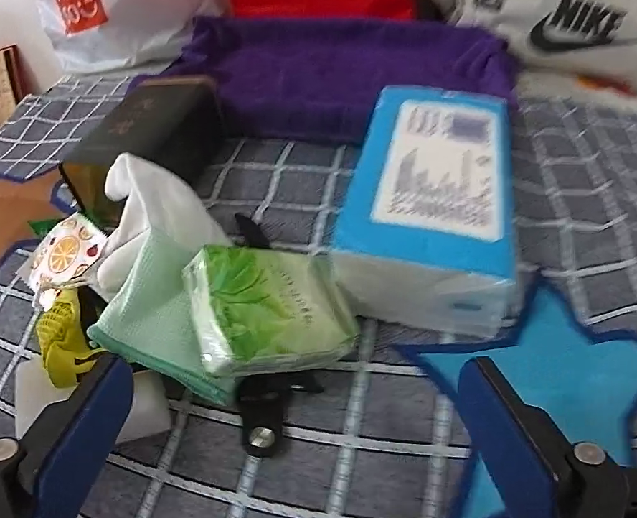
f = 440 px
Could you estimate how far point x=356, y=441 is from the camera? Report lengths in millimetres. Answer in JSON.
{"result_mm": 197}
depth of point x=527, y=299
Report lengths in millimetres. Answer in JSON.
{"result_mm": 240}
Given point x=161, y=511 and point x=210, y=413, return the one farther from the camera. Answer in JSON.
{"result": "point x=210, y=413"}
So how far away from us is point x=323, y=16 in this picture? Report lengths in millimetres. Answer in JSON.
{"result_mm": 465}
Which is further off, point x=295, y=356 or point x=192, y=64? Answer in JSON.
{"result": "point x=192, y=64"}
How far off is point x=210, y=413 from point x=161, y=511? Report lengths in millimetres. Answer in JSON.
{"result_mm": 58}
